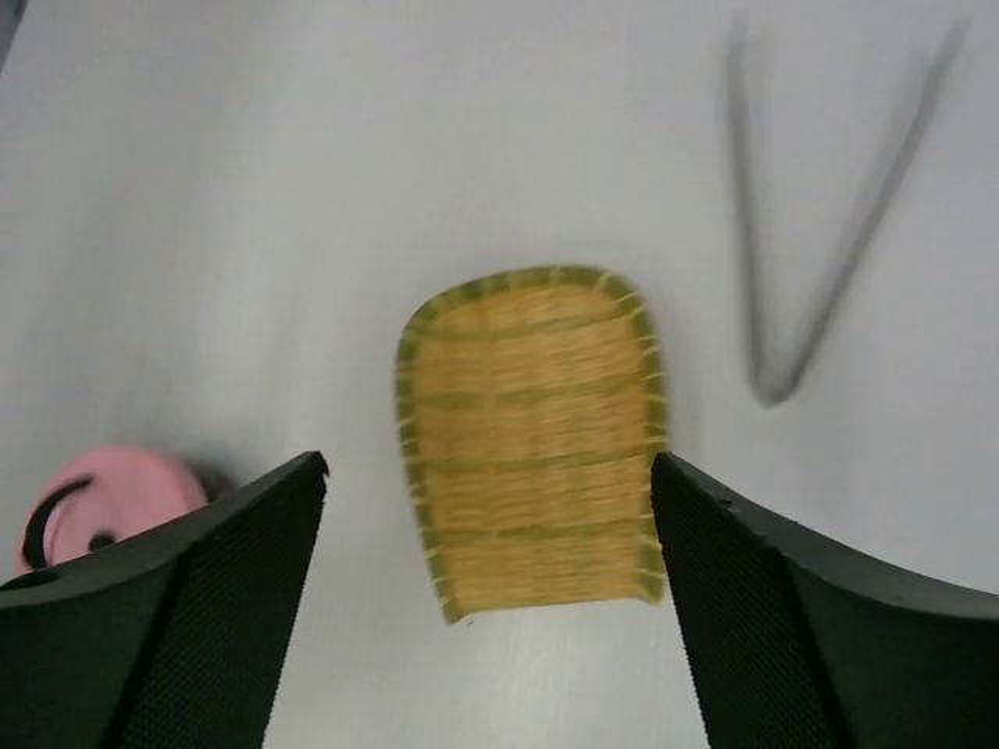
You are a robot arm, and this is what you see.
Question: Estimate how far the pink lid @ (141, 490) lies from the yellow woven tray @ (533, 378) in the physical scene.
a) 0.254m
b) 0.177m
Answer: a) 0.254m

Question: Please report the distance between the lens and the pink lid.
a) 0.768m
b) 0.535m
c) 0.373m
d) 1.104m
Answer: c) 0.373m

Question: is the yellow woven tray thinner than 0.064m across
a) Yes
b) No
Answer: b) No

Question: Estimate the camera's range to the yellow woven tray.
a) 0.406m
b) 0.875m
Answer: a) 0.406m

